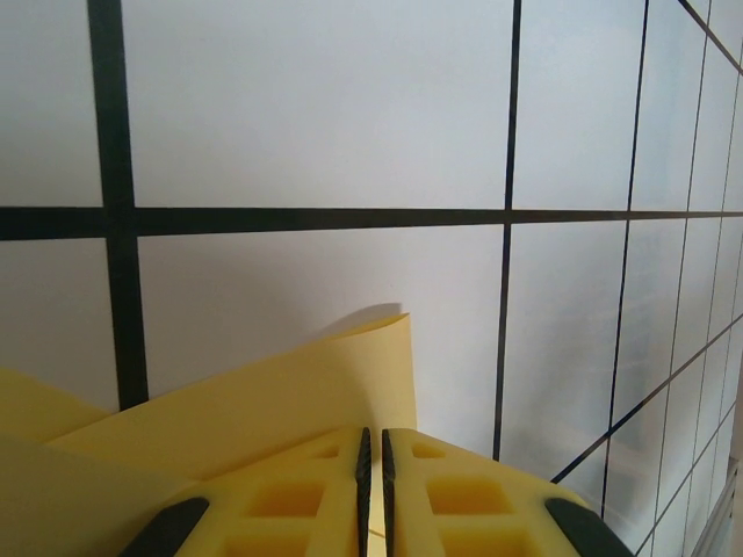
Measured from the fingertips, the paper located at (290, 393) is 2.3 cm away.
